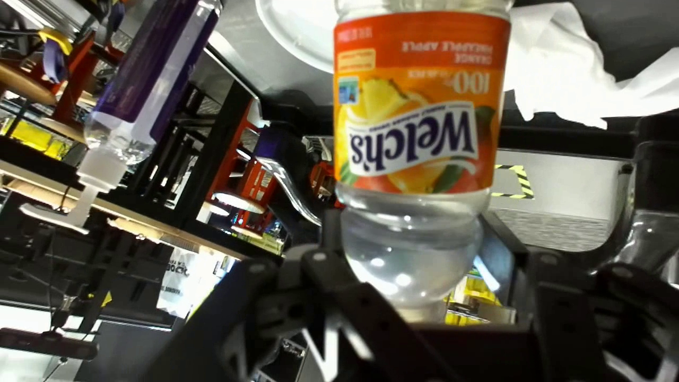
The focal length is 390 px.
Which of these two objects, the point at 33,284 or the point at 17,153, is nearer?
the point at 17,153

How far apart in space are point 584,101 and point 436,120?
20.5 centimetres

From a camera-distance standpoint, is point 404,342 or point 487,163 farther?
point 487,163

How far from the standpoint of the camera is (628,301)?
108mm

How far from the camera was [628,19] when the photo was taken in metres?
0.232

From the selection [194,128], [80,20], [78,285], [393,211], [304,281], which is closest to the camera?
[304,281]

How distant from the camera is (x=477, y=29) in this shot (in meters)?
0.119

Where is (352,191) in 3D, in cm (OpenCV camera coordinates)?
(0.5, 0.0, 14.4)

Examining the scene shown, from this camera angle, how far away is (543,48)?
25.7 centimetres

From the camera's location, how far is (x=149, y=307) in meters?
3.439

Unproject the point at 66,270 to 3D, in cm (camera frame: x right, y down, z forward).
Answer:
(-200.5, 58.4, 285.4)

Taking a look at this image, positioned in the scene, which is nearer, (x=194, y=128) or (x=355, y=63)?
(x=355, y=63)

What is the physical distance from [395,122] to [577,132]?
0.281m

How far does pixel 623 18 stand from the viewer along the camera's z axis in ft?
0.758

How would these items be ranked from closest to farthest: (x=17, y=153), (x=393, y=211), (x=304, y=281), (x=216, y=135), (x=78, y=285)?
(x=304, y=281) < (x=393, y=211) < (x=17, y=153) < (x=216, y=135) < (x=78, y=285)

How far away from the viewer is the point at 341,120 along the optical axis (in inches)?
5.69

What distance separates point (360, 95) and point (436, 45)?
29mm

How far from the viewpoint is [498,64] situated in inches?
5.03

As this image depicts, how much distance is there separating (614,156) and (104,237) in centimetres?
343.5

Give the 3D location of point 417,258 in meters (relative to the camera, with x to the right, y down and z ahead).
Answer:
(0.027, 0.024, 0.139)

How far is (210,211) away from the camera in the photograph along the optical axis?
3.238 m

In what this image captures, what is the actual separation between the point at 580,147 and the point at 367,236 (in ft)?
0.911

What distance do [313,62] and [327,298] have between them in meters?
0.283
